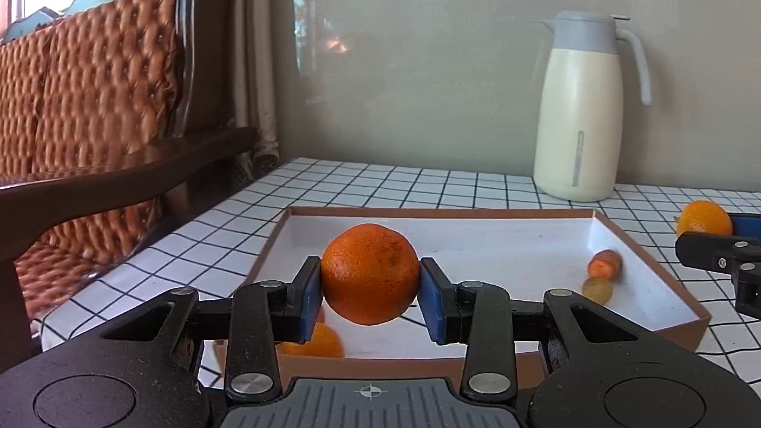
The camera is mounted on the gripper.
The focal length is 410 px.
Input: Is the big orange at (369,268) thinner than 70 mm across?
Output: yes
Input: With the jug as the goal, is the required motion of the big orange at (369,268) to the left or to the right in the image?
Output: right
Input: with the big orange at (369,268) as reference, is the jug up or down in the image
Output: up
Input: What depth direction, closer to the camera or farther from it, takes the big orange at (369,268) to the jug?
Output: farther
